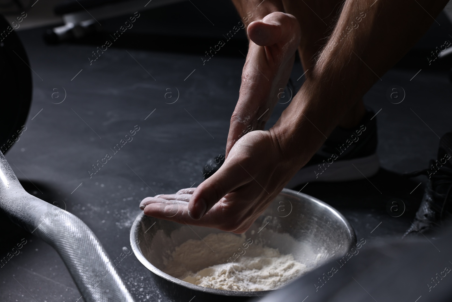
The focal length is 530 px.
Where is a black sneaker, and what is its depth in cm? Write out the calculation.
Position in the image: (343, 154)
Endpoints: (289, 187), (376, 134)
Apparent span = √((376 - 289)² + (187 - 134)²) = 102 px
Physical span ≈ 19.3 cm
Distance from the camera = focal length × physical span / apparent span = 530 × 19.3 / 102 = 100.3 cm
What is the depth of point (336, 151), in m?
1.010
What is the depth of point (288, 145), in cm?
64.6
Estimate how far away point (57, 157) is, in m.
1.143
